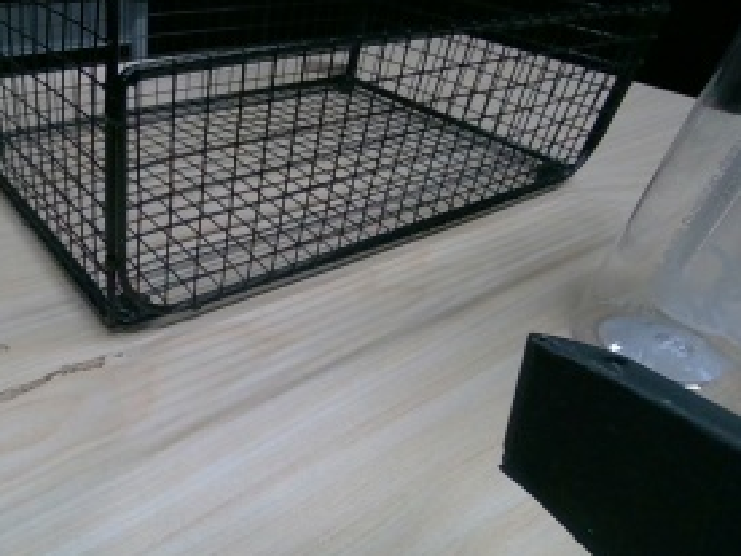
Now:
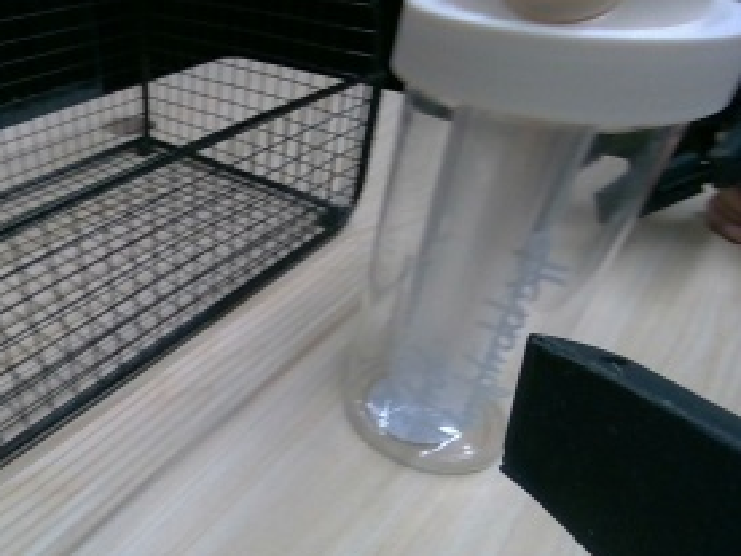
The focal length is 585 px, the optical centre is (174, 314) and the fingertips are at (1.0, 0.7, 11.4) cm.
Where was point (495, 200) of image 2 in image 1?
out of view
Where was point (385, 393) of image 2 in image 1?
[620, 329]
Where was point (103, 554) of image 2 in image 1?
[315, 400]
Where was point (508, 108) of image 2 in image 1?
out of view
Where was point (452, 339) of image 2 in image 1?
out of view
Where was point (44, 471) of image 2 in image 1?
[253, 322]
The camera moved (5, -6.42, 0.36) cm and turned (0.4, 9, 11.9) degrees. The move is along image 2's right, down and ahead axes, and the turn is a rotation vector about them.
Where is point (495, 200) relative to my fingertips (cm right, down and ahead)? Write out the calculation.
Match in image 1: out of view, so can't triangulate
Depth ≈ 16.2 cm
Right of the camera = (x - centre x) · depth / focal length = (495 - 174) · 16.2 / 585 = 8.9 cm
Down from the camera = (y - centre y) · depth / focal length = (200 - 314) · 16.2 / 585 = -3.2 cm
Offset = (right, down, depth) - fingertips = (8.9, -3.2, 16.2) - (1.0, 0.7, 11.4) = (7.9, -3.9, 4.8) cm
Between the fingers? no
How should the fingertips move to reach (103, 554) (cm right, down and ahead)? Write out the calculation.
Match in image 1: (315, 400)
Lens distortion: small
With the camera's turn undone = (315, 400) rotated by (-0.4, -9, -11.9) degrees = (236, 381)
Parallax in y = 381 - 554 = -173 px
Pixels from centre = 381 - 314 = 67 px
Depth = (focal length · move down - pixels from centre · move ahead) / parallax = (585 · (-6.42) - 67 · 0.36) / (-173) = (-3755.7 - 24.12) / (-173) = -3779.82 / (-173) = 21.8 cm
Right of the camera = (x - centre x) · depth / focal length = (103 - 174) · 21.8 / 585 = -2.6 cm
Down from the camera = (y - centre y) · depth / focal length = (554 - 314) · 21.8 / 585 = 8.9 cm
Offset = (right, down, depth) - fingertips = (-2.6, 8.9, 21.8) - (1.0, 0.7, 11.4) = (-3.6, 8.2, 10.4) cm
Between the fingers? no
